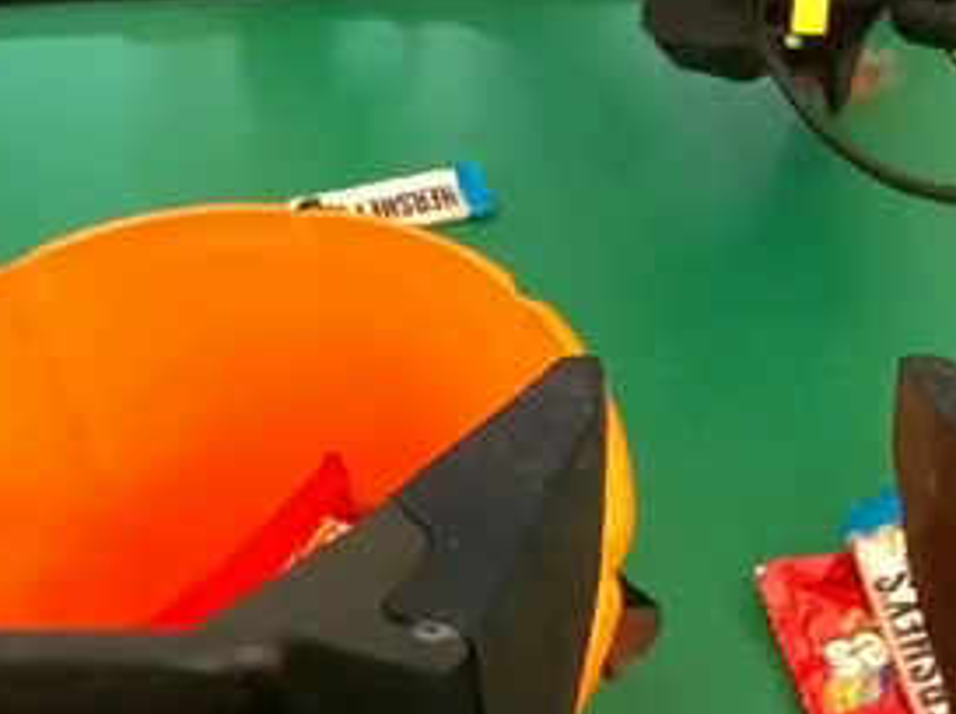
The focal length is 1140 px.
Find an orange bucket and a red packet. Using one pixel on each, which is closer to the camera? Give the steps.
Orange bucket: at (75, 425), depth ~ 28.1 cm
Red packet: at (828, 635), depth ~ 33.4 cm
Comparison: 28.1 < 33.4
Closer to the camera: orange bucket
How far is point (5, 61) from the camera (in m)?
0.562
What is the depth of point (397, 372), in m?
0.296
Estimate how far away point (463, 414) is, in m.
0.291
